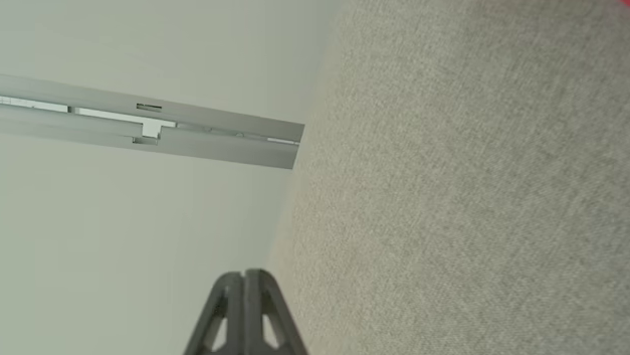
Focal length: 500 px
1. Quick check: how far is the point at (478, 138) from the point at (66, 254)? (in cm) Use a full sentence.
The Euclidean distance from the point at (478, 138) to the point at (66, 254) measures 66.5 centimetres.
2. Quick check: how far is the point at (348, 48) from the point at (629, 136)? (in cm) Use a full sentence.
The Euclidean distance from the point at (348, 48) to the point at (629, 136) measures 22.4 centimetres.
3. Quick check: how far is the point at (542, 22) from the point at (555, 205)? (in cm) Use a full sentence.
The Euclidean distance from the point at (542, 22) to the point at (555, 205) measures 6.4 centimetres.
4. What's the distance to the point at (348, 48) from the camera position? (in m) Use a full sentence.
The point at (348, 48) is at a depth of 0.354 metres.
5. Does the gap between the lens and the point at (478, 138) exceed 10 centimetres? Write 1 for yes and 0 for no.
1
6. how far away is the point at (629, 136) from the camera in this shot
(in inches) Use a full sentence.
From where the picture was taken, the point at (629, 136) is about 6.0 inches away.
